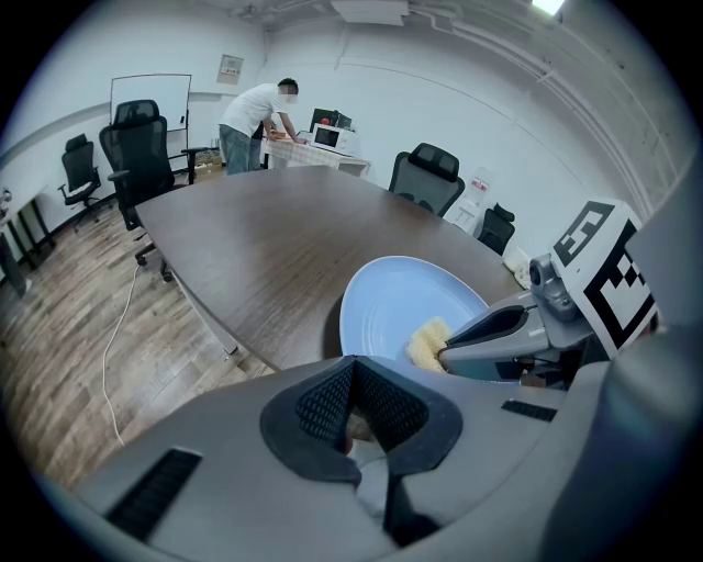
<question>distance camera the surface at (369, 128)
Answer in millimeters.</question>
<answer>2025 millimeters</answer>
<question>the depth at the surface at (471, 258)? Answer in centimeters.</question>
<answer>45.1 centimeters</answer>
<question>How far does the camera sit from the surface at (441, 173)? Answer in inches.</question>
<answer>38.2 inches</answer>
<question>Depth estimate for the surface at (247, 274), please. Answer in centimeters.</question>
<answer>17.6 centimeters</answer>
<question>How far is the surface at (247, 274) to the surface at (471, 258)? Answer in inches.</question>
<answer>22.2 inches</answer>
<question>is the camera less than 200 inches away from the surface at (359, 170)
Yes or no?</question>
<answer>yes</answer>
